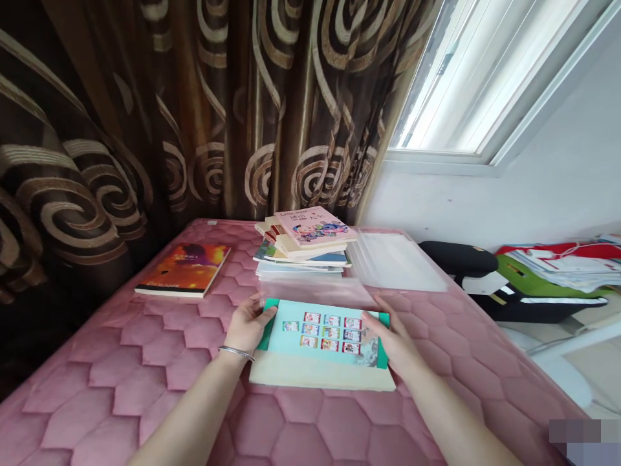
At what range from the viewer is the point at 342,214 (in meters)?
0.797

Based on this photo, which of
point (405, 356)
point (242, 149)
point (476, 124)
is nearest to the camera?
point (405, 356)

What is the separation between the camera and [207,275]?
0.462m

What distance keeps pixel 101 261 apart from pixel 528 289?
1.741 metres

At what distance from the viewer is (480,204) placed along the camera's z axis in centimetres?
103.5

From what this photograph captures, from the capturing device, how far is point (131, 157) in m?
0.411

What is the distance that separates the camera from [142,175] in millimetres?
440

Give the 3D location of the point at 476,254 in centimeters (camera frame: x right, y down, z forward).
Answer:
(70.9, 12.6, 97.5)

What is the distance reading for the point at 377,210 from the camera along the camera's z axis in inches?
38.89

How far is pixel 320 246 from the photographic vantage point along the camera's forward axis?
0.463 meters

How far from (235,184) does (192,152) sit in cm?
18.3

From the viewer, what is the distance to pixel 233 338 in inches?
11.63

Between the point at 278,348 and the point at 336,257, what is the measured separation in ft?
0.864

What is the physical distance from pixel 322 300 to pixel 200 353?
0.263 m

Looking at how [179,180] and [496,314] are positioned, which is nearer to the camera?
[179,180]

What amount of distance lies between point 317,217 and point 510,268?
126.2 cm

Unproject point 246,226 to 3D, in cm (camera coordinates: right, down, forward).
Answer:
(-23.7, -3.1, 72.1)

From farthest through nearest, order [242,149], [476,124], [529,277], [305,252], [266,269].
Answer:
[529,277]
[476,124]
[242,149]
[266,269]
[305,252]

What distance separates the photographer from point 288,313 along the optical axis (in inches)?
14.00

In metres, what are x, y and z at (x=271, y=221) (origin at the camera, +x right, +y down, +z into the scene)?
(-0.113, -0.043, 0.566)

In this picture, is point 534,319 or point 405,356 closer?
point 405,356

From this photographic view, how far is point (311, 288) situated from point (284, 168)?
20.37 inches

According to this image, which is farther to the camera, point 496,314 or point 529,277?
point 496,314
